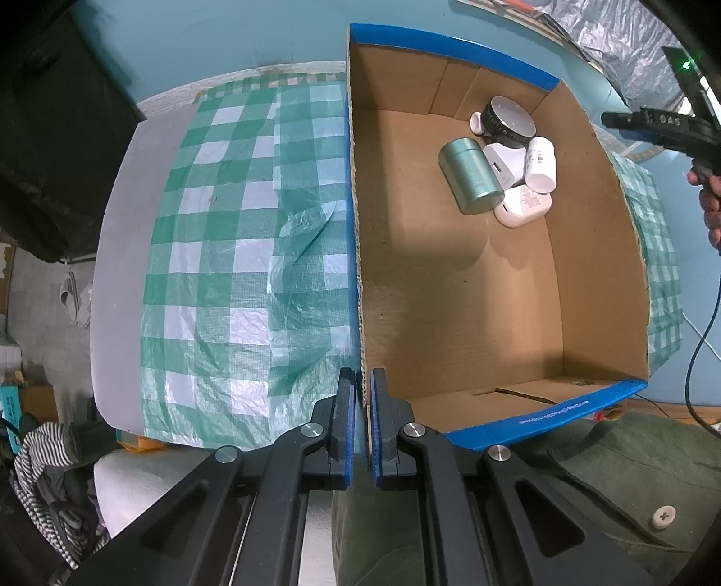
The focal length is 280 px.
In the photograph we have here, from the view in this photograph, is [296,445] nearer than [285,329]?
Yes

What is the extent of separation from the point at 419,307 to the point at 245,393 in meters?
0.161

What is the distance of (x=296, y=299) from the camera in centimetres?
21.9

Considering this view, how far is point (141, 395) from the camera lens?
0.196m

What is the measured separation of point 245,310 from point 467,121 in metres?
0.318

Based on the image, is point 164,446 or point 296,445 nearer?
point 296,445

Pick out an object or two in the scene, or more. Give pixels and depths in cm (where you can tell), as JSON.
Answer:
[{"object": "green garment", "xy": [586, 496]}, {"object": "green checked cloth", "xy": [235, 235], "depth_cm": 22.4}, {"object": "black round jar", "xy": [507, 120], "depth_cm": 20.1}, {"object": "white bottle", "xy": [541, 165], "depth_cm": 19.4}, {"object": "teal tin", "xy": [471, 176], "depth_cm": 20.6}, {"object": "cardboard box", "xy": [595, 253]}]

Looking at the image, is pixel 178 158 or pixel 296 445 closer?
pixel 296 445

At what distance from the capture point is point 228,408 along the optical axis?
8.00 inches

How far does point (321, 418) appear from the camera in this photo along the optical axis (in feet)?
0.291

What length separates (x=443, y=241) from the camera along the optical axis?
9.24 inches

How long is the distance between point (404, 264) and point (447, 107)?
0.196 m

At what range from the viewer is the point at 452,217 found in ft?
0.783

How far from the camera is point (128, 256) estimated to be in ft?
0.700

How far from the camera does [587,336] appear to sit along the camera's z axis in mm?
197

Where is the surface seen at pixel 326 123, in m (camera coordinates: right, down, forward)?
(-0.033, -0.188, 0.245)

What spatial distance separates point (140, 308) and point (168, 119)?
0.823 ft

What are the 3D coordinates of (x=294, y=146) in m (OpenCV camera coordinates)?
(-0.065, -0.157, 0.239)
